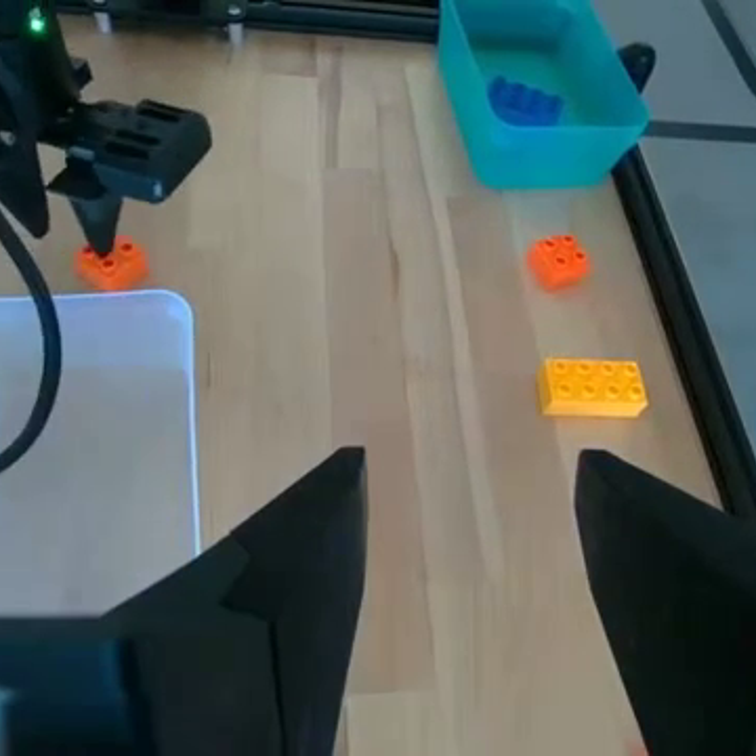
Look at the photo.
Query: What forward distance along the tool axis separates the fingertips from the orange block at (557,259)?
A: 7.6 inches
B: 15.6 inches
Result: B: 15.6 inches
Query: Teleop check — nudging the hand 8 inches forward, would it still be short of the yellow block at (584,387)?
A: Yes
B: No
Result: A: Yes
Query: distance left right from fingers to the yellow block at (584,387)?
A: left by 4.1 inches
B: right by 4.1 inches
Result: B: right by 4.1 inches
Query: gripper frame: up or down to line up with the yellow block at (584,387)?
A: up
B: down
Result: B: down
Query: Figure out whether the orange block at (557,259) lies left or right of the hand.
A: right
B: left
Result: A: right
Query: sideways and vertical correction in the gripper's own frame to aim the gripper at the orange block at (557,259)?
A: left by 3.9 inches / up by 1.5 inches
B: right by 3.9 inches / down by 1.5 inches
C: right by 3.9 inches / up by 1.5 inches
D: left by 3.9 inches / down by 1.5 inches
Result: B: right by 3.9 inches / down by 1.5 inches
